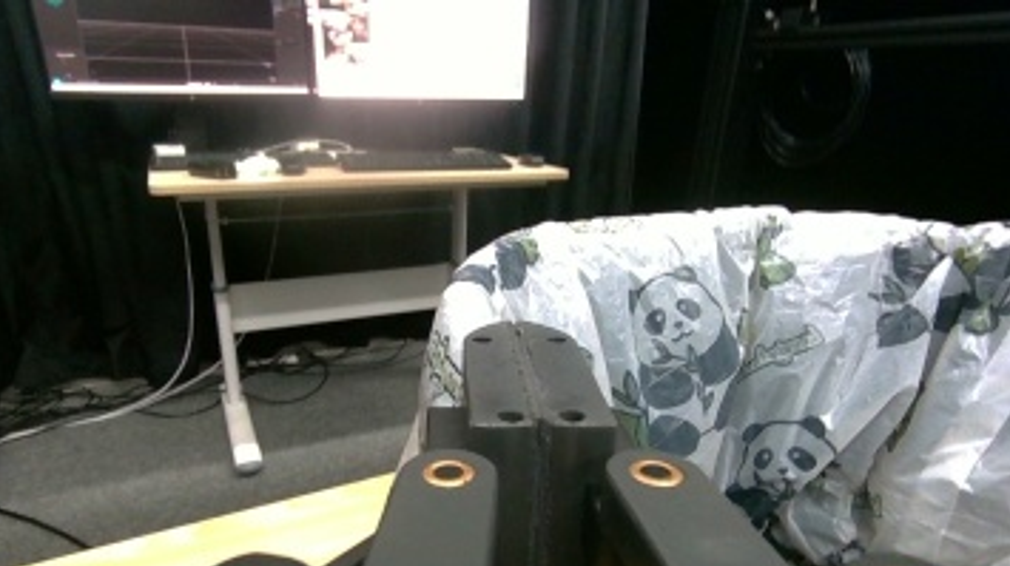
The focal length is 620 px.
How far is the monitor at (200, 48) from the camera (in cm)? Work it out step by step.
Actual size ≈ 59.4 cm
Endpoints: (44, 48), (308, 48)
Apparent size = 308 − 44 = 264 px
Distance from the camera = focal length × actual size ÷ apparent size = 620 × 59.4 ÷ 264 = 139.5 cm
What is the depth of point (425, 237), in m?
2.021
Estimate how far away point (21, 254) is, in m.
1.726
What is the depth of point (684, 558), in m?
0.060
